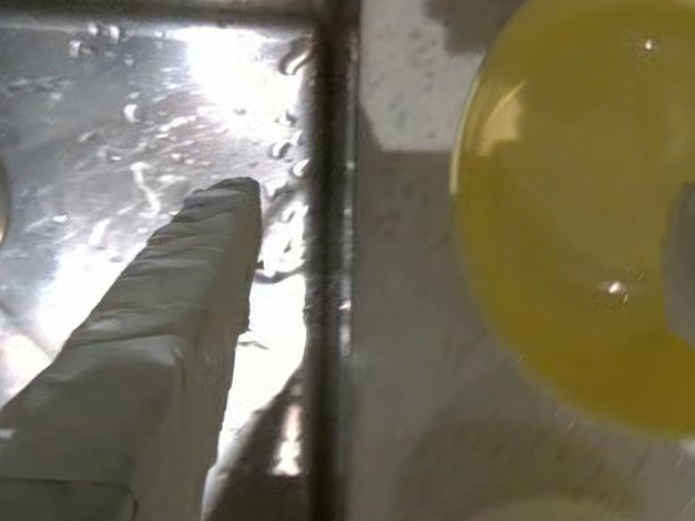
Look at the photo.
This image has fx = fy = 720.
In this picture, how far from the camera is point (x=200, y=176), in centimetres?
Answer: 42.5 centimeters
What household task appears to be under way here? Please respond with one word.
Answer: Dishwashing
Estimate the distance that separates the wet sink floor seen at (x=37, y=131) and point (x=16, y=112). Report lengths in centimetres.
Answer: 1.6 centimeters
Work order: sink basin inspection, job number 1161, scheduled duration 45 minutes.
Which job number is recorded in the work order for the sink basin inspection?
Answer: The recorded job number is 1161.
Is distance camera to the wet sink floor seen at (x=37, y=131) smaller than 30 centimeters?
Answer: no
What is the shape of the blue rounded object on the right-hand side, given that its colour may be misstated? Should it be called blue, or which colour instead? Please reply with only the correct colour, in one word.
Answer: Yellow
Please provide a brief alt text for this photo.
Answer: Wrapped gripper finger above a wet sink
